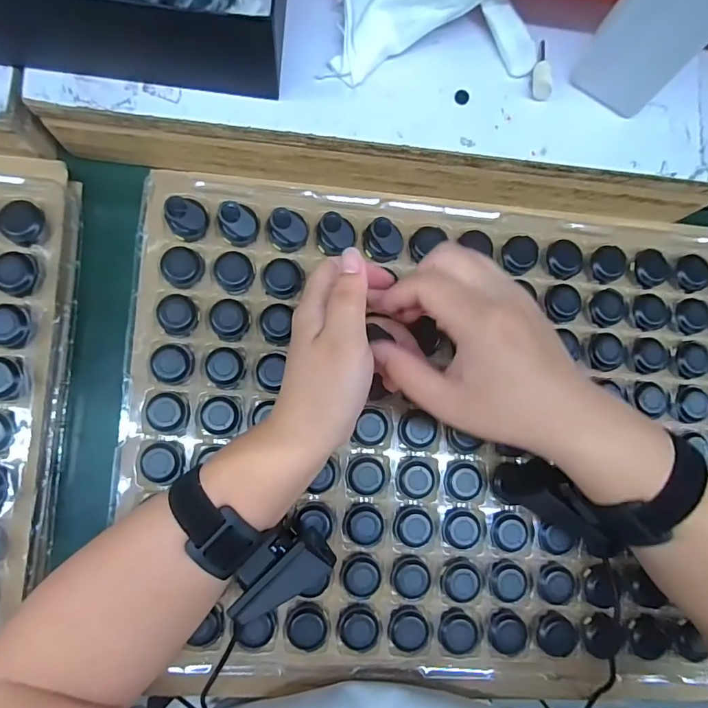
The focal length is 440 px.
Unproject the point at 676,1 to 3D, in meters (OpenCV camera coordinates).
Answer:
(0.176, -0.192, 0.263)

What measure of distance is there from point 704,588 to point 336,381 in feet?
0.819

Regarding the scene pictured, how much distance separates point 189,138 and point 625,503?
35.8cm

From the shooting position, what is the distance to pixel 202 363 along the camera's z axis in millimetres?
321

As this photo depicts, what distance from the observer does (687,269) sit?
0.381 metres

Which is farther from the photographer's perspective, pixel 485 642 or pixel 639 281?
pixel 639 281

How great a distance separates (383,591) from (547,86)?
1.216ft

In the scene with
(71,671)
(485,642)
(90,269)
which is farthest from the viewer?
(90,269)

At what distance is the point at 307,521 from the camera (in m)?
0.309

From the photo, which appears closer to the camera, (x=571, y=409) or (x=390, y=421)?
(x=571, y=409)

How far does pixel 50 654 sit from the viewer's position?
20.8 centimetres

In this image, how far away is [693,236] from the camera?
39.3cm

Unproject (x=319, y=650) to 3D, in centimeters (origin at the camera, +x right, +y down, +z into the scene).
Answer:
(-2.5, 21.3, 29.6)

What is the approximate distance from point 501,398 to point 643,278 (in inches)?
9.03

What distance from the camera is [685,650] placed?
324 millimetres

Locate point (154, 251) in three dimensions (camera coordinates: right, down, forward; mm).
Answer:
(-150, -75, 330)

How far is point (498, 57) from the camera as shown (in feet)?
1.067

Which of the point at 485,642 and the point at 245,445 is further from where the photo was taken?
the point at 485,642

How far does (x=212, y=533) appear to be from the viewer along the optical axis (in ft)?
0.766

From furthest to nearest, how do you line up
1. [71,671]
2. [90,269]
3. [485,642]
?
[90,269]
[485,642]
[71,671]

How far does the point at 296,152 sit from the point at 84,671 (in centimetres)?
33.9

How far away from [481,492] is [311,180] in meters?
0.273

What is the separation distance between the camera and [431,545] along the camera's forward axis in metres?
0.321
